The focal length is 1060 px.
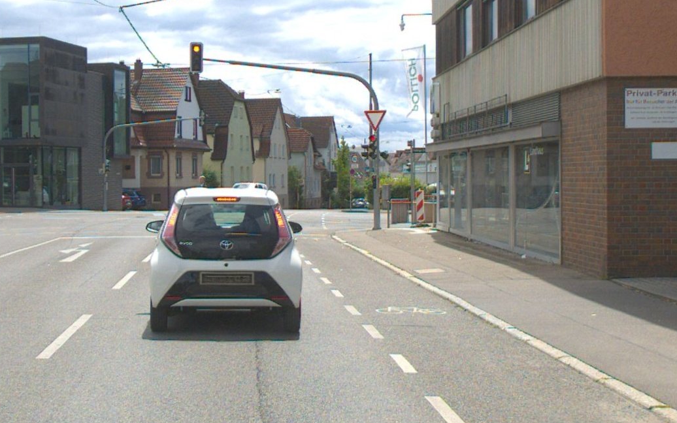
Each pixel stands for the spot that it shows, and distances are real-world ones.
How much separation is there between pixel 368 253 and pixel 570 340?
1386 centimetres

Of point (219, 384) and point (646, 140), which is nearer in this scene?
point (219, 384)

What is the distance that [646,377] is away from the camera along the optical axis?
8.72m

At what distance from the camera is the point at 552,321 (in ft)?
40.3

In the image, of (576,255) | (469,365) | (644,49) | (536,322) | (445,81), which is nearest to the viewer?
(469,365)

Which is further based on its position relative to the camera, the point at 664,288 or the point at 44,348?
the point at 664,288

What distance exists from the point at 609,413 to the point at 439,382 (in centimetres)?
149

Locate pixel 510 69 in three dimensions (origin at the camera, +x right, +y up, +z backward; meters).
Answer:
(3.66, 2.88, -22.60)

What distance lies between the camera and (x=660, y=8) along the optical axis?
16460 mm

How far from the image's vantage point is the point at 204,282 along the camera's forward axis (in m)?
10.1

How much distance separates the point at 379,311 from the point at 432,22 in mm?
20693

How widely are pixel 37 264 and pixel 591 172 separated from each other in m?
10.3

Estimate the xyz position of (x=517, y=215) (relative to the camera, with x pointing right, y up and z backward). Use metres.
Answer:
(3.80, -0.07, -22.73)

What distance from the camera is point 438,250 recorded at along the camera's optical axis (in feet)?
81.7

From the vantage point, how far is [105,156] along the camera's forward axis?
6745 centimetres

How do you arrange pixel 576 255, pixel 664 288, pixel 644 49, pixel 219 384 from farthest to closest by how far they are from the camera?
pixel 576 255 → pixel 644 49 → pixel 664 288 → pixel 219 384

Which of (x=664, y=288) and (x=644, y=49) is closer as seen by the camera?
(x=664, y=288)

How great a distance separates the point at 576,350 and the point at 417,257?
514 inches

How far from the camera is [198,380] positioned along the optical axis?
844cm

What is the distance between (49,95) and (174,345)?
2156 inches

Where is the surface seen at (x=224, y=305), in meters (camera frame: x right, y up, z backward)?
(-1.14, -0.90, -10.51)

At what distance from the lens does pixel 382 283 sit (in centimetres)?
1739

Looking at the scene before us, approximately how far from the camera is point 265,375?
865 cm
